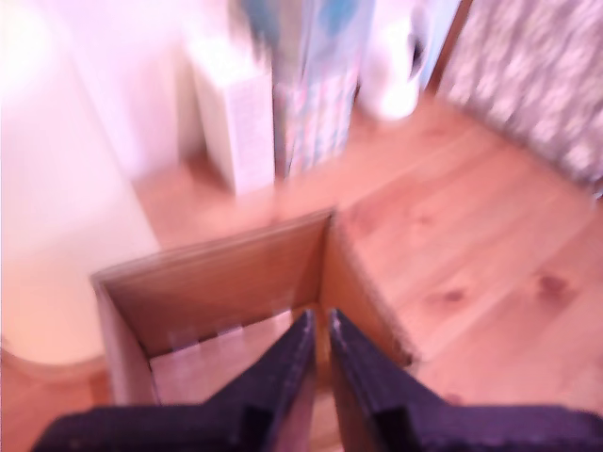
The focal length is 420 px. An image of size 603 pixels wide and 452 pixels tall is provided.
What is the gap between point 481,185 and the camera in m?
0.533

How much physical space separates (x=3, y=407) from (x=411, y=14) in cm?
60.1

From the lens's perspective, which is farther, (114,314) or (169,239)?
(169,239)

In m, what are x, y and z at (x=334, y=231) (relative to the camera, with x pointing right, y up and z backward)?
(0.020, -0.001, -0.275)

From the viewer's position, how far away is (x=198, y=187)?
1.690 ft

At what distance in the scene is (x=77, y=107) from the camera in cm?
24.7

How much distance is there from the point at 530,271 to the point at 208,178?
0.382 m

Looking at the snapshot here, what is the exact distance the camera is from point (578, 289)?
0.443 meters

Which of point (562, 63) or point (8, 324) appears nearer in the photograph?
point (8, 324)

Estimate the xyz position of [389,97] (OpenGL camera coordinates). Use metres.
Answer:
(0.115, 0.179, -0.575)

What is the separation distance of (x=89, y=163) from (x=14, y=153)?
5.5cm

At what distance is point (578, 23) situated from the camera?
47.8cm

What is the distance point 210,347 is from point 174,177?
235mm

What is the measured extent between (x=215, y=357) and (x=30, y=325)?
0.470ft

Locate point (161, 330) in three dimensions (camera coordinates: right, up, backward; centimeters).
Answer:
(-10.9, -7.7, -32.6)

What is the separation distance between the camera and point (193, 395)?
0.356 metres

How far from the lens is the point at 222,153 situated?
1.574 ft

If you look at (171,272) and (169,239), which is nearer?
(171,272)

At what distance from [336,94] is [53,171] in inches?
12.30

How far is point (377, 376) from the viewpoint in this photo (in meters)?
0.087

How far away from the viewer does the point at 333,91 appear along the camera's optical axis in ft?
1.521
